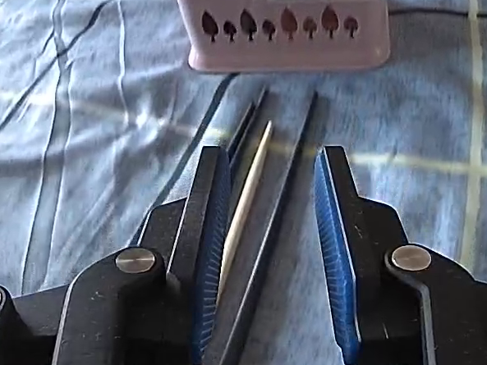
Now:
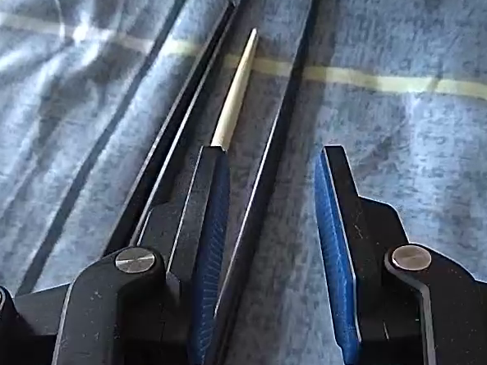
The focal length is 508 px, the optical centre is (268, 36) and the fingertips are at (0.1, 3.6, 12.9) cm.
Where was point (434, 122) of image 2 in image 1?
[389, 182]
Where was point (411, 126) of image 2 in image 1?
[373, 185]
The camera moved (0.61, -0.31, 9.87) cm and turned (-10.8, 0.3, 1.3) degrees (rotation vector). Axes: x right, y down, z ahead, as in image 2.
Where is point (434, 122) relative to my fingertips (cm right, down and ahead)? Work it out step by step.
In image 1: (389, 182)
Lens distortion: small
Corrected for the turn = (389, 182) rotated by (10.8, -0.3, -1.3) degrees = (384, 80)
Shift in x = 384 - 434 = -50 px
Pixels from centre = 384 - 268 = 116 px
Depth = (focal length × move right - pixels from centre × move ahead) / shift = (508 × 0.61 - 116 × 9.87) / (-50) = (309.88 - 1144.92) / (-50) = -835.04 / (-50) = 16.7 cm
Right of the camera ≈ 5.7 cm
Down from the camera ≈ 2.9 cm
Offset = (right, down, depth) - fingertips = (5.7, 2.9, 16.7) - (0.1, 3.6, 12.9) = (5.6, -0.7, 3.8) cm
Between the fingers? no
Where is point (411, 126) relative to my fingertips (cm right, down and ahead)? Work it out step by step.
In image 1: (373, 185)
Lens distortion: too large to triangulate
Estimated depth ≈ 17.3 cm
Right of the camera ≈ 5.1 cm
Down from the camera ≈ 3.2 cm
Offset = (right, down, depth) - fingertips = (5.1, 3.2, 17.3) - (0.1, 3.6, 12.9) = (5.0, -0.4, 4.4) cm
Between the fingers? no
